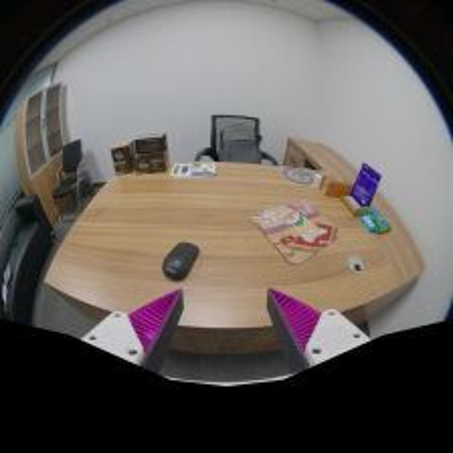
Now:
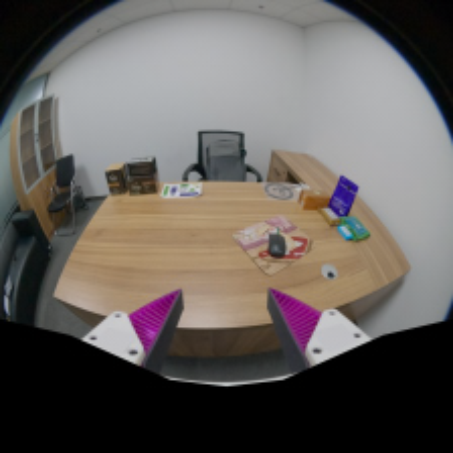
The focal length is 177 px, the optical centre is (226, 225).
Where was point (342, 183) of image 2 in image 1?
[365, 170]
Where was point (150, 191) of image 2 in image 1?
[159, 169]
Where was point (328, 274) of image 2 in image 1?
[355, 266]
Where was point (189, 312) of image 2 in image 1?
[197, 307]
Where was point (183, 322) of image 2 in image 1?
[186, 320]
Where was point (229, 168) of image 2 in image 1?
[244, 153]
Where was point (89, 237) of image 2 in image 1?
[89, 217]
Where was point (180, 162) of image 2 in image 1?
[192, 147]
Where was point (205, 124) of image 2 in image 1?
[218, 109]
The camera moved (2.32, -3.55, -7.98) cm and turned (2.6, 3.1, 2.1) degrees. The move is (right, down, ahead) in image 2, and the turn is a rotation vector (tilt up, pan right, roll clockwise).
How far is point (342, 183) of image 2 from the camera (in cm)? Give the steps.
Same point in image 1: (365, 170)
Lens distortion: too large to triangulate
Depth by eye: about 72.7 cm
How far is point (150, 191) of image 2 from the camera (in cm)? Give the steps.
Same point in image 1: (159, 169)
Lens distortion: too large to triangulate
Depth by eye: about 79.5 cm
